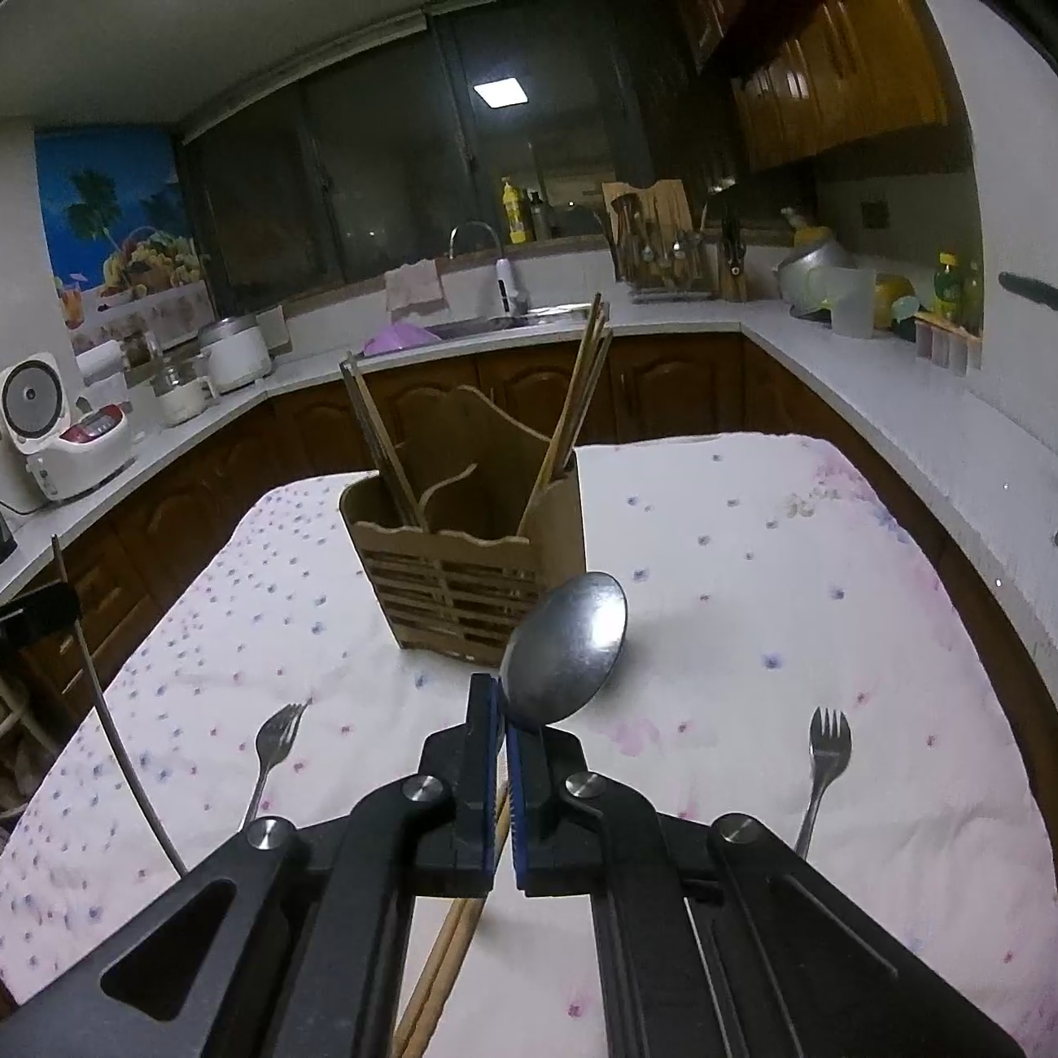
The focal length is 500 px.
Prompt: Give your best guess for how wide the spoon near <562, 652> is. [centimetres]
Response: My estimate is 3.8 centimetres.

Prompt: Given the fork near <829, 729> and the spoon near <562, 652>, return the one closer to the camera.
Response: Pretty sure it's the spoon.

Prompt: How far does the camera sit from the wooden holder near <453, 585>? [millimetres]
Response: The camera is 323 millimetres from the wooden holder near <453, 585>.

